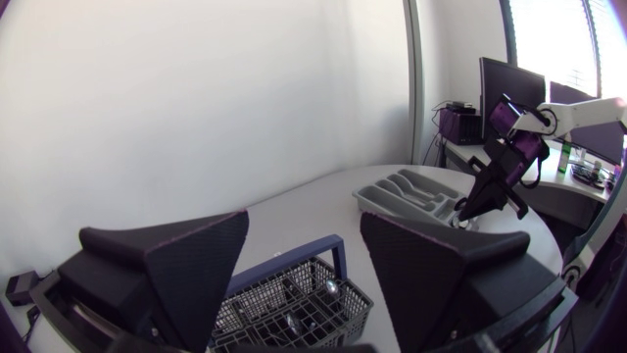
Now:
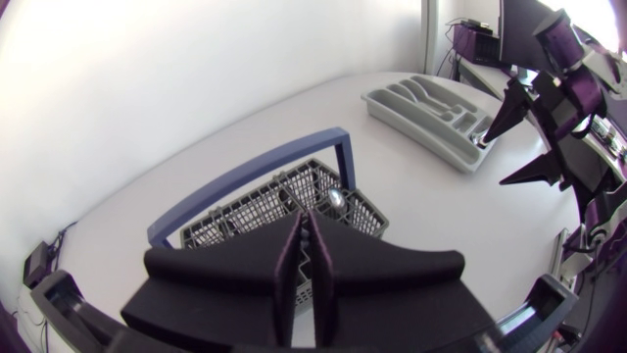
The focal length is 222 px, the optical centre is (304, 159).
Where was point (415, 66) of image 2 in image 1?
[403, 155]
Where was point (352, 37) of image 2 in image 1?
[345, 133]
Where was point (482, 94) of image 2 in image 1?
[464, 176]
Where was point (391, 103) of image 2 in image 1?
[379, 199]
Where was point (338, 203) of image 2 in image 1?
[333, 290]
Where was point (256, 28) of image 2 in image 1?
[261, 125]
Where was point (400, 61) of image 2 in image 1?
[389, 152]
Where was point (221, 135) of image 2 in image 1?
hidden
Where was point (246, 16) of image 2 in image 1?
[253, 112]
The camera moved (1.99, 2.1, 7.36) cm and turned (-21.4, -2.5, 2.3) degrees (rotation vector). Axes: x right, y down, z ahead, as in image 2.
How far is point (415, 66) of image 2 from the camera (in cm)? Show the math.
Match in image 1: (403, 155)
Lens distortion: too large to triangulate
Depth by eye ≈ 116.1 cm
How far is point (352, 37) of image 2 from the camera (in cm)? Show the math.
Match in image 1: (345, 133)
Lens distortion: too large to triangulate
Depth by eye ≈ 79.0 cm
